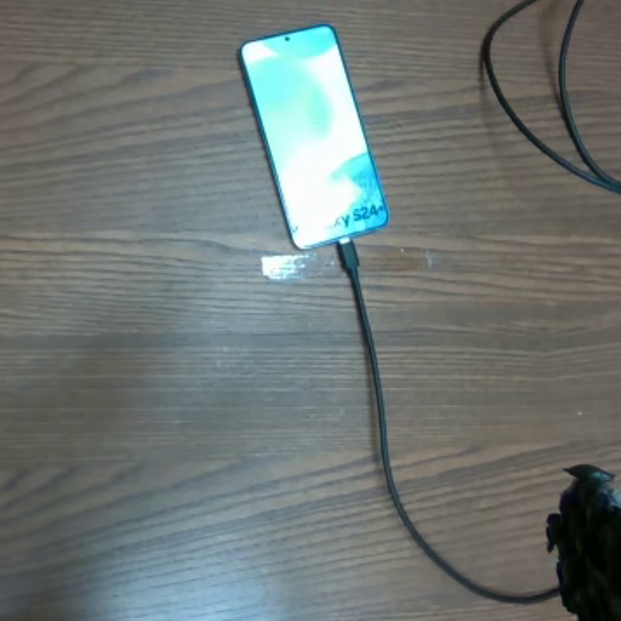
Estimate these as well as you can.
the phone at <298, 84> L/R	right
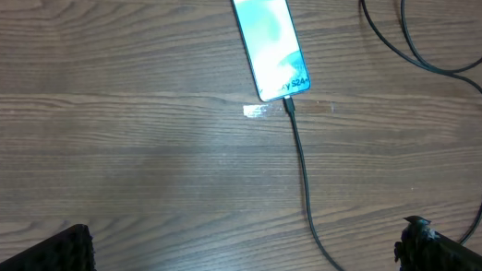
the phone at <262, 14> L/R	right
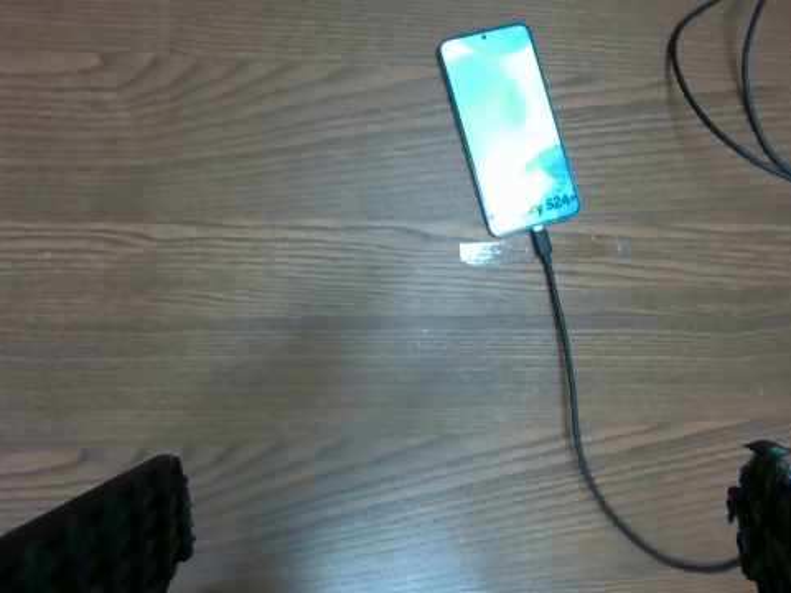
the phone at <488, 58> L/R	right
